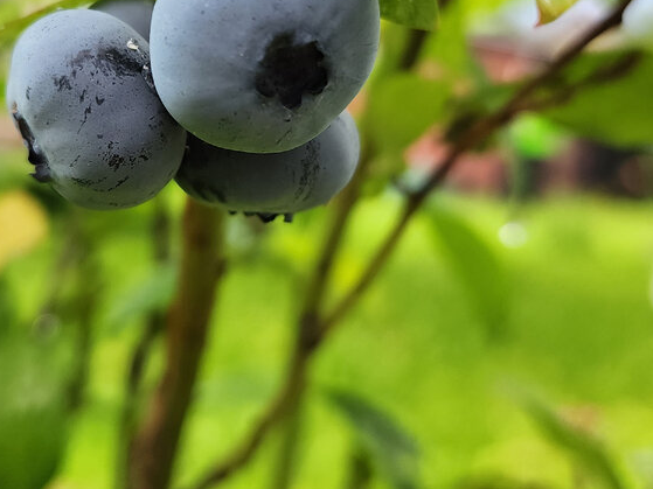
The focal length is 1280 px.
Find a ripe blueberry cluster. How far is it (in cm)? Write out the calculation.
Pixel: (207, 78)
Opposite edges: (25, 140), (377, 20)
Apparent size = sqrt((377 - 25)**2 + (140 - 20)**2) = 372 px
Real size ~ 2.5 cm
Distance = focal length * real size / apparent size = 1280 * 2.5 / 372 = 8.6 cm
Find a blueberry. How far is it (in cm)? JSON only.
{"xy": [263, 35], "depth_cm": 8.3}
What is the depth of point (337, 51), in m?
0.084
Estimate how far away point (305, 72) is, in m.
0.084
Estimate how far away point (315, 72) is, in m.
0.084
